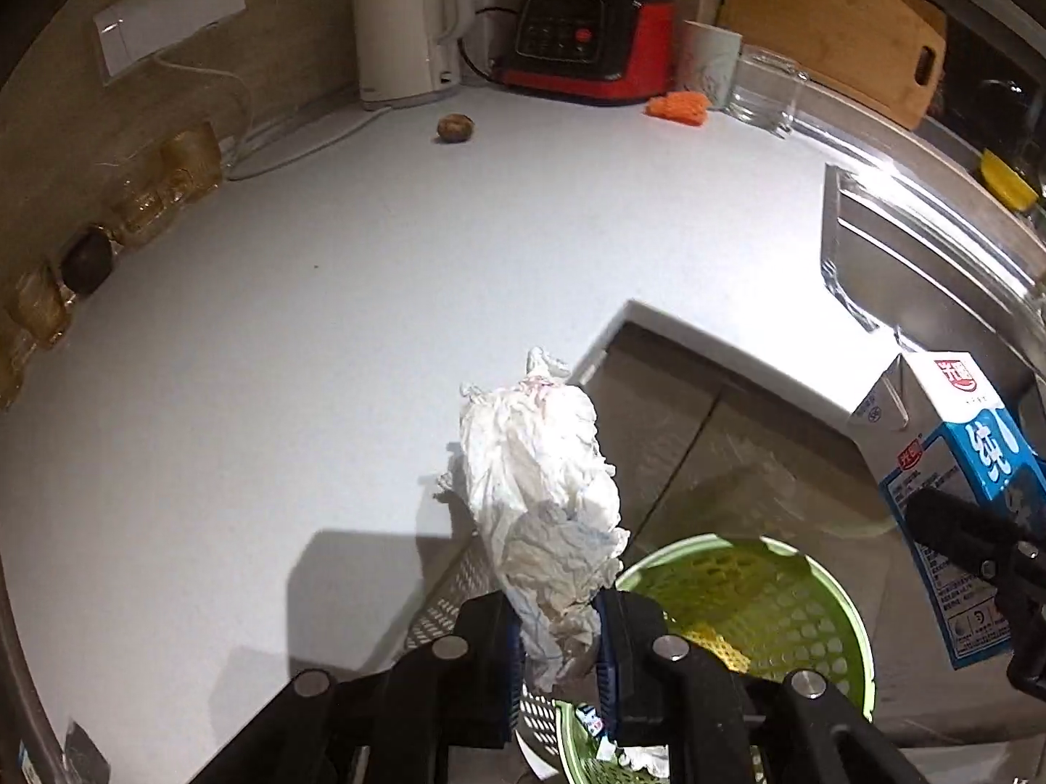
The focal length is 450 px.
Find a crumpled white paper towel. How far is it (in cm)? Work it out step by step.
Location: (544, 486)
Edge pixels: (482, 541), (618, 493)
Size in the image = sqrt((618 - 482)**2 + (541 - 493)**2) = 144 px
Actual size ~ 3.4 cm
Depth = focal length * actual size / size in the image = 450 * 3.4 / 144 = 10.6 cm
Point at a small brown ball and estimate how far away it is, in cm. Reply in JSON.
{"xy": [453, 126], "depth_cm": 33.0}
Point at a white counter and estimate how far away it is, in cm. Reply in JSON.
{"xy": [312, 314], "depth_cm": 22.0}
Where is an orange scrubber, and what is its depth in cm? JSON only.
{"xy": [676, 104], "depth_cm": 39.7}
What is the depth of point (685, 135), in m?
0.391
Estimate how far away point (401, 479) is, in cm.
17.4
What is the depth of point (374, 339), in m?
0.211
